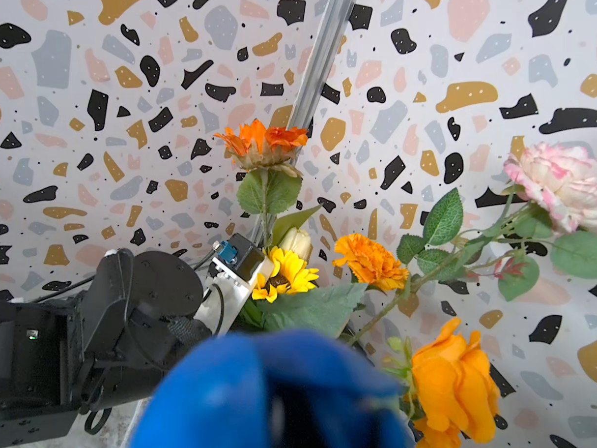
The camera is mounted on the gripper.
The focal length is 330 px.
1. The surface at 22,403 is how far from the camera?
About 0.172 m
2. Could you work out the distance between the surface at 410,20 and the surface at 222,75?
About 0.301 m
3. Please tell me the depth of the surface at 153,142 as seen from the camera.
About 0.556 m
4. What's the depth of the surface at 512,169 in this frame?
About 0.313 m
